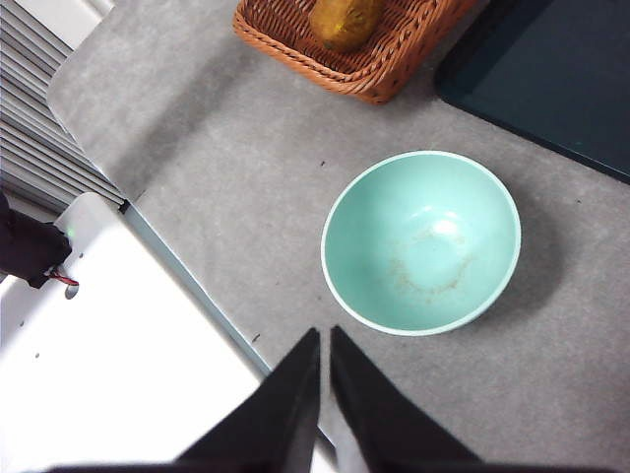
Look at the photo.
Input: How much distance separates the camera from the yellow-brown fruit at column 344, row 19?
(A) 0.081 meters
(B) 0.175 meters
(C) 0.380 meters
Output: C
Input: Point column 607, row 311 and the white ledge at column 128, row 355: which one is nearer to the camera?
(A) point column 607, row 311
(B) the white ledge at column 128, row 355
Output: A
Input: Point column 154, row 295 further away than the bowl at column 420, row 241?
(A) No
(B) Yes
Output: B
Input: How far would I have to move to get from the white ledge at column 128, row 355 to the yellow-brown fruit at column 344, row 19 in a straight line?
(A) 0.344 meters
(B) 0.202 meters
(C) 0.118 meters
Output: A
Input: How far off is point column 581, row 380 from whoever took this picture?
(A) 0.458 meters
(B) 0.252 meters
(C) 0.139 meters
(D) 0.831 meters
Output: B
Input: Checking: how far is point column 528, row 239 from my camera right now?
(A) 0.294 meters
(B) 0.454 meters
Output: A
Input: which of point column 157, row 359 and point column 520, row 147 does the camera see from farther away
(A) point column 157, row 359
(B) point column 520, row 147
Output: A
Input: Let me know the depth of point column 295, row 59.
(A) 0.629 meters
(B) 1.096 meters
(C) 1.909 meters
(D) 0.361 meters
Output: D
